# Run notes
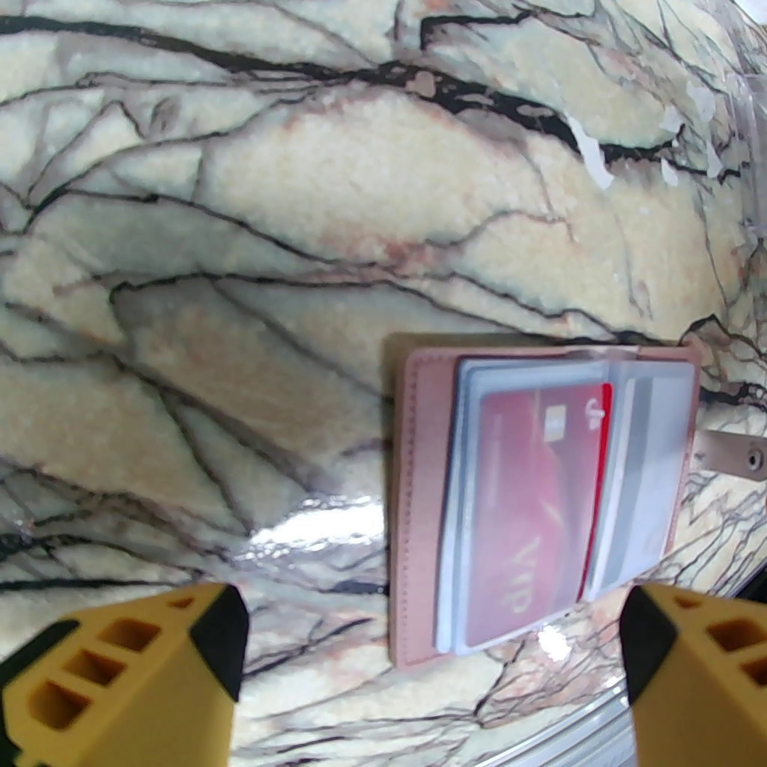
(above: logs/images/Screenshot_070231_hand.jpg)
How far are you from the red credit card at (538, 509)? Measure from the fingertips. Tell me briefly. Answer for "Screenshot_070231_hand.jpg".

About 3 inches.

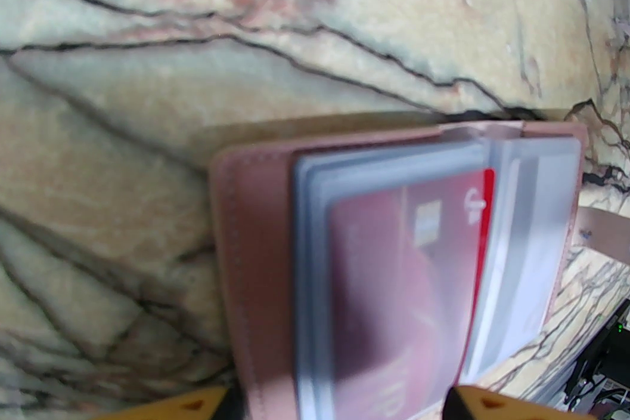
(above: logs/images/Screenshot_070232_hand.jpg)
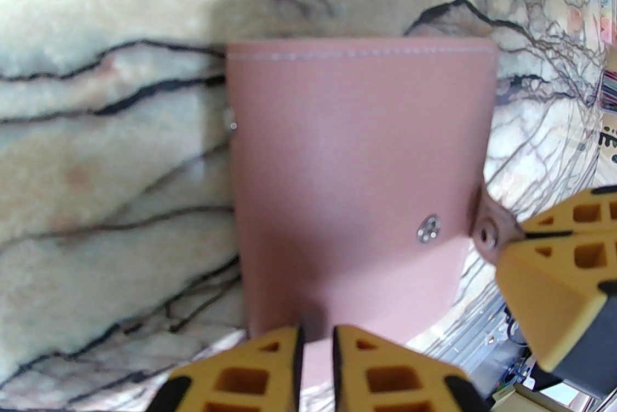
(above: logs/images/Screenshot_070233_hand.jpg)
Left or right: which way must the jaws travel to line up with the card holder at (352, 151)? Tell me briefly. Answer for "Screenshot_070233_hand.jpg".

For the card holder at (352, 151), it's right.

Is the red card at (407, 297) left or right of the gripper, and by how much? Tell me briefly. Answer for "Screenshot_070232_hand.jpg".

About 1 inch to the right, I think.

